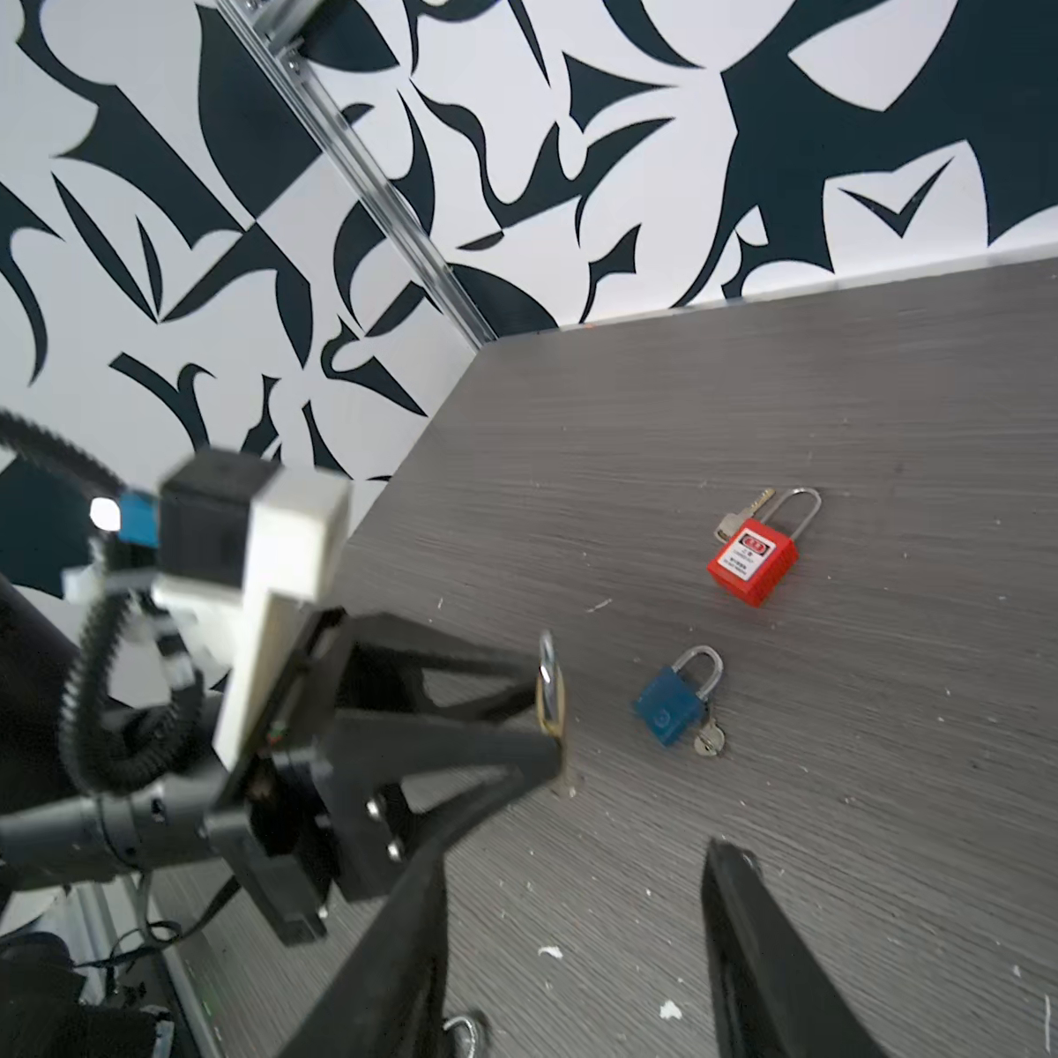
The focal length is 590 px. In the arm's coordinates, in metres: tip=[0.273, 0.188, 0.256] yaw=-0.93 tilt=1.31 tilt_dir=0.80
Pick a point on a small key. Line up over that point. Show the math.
Small key: pixel (731, 519)
Going straight down, the gripper lands at: (885, 1056)
Gap right in the image ≈ -0.002 m
Gap up in the image ≈ 0.291 m
Image right, in the arm's axes = (cos(yaw), sin(yaw)) = (cos(-0.93), sin(-0.93)) = (0.598, -0.802)
Image up, in the arm's axes = (-sin(yaw), cos(yaw)) = (0.802, 0.598)
Move = gap right × image right + gap up × image up = -0.002 × (0.598, -0.802) + 0.291 × (0.802, 0.598) = (0.232, 0.176) m
New position = tip + move = (0.273, 0.188) + (0.232, 0.176) = (0.505, 0.364) m
Distance to move = √(0.232² + 0.176²) = 0.291 m
Lined up before moving (within 0.02 m)? 0.291 ≥ 0.02, so no
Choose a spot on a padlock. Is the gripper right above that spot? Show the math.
Padlock: pixel (672, 707)
Going straight down, the gripper lands at: (885, 1056)
Gap right in the image ≈ -0.065 m
Gap up in the image ≈ 0.159 m
Image right, in the arm's axes = (cos(yaw), sin(yaw)) = (cos(-0.93), sin(-0.93)) = (0.598, -0.802)
Image up, in the arm's axes = (-sin(yaw), cos(yaw)) = (0.802, 0.598)
Move = gap right × image right + gap up × image up = -0.065 × (0.598, -0.802) + 0.159 × (0.802, 0.598) = (0.089, 0.147) m
New position = tip + move = (0.273, 0.188) + (0.089, 0.147) = (0.362, 0.335) m
Distance to move = √(0.089² + 0.147²) = 0.172 m
Lined up (within 0.02 m)? 0.172 ≥ 0.02, so no
